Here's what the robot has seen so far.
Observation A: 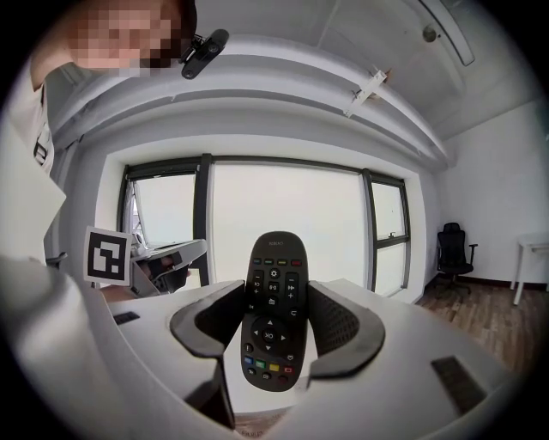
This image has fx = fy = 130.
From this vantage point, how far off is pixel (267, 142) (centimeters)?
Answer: 88.3 centimeters
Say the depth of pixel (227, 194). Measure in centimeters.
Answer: 106.2 centimeters
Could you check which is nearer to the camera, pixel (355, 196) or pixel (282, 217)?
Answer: pixel (282, 217)
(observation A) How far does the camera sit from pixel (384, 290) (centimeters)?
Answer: 133.5 centimeters
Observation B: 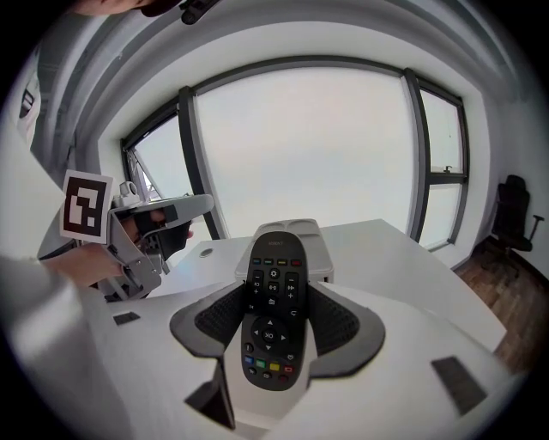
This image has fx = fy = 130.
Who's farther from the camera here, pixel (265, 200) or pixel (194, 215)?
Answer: pixel (265, 200)
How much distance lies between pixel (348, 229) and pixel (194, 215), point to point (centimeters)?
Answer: 52.1 centimeters
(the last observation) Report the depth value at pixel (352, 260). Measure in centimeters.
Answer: 32.6 centimeters
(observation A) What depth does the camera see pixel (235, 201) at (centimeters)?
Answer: 107.3 centimeters
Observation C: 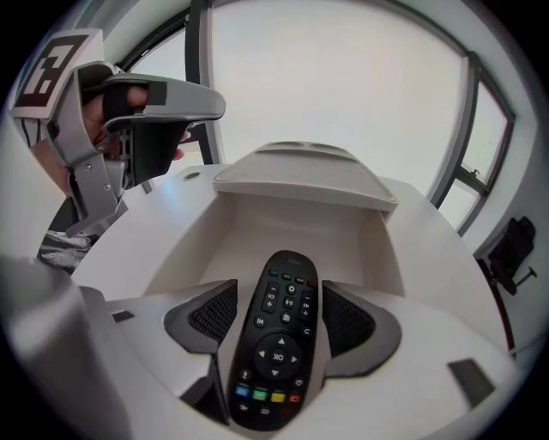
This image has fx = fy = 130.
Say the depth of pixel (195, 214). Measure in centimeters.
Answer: 22.5 centimeters
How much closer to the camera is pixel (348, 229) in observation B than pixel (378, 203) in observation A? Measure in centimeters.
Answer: 86.7 centimeters
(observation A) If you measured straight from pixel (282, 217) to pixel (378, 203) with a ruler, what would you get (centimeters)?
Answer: 124.3 centimeters
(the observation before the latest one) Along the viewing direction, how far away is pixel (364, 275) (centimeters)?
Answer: 27.2 centimeters
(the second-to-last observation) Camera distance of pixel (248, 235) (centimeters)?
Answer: 100.4 centimeters
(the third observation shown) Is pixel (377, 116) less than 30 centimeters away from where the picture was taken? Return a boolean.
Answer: false
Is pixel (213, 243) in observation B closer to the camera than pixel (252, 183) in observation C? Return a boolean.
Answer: false
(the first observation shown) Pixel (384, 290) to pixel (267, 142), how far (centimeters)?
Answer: 225.2 centimeters
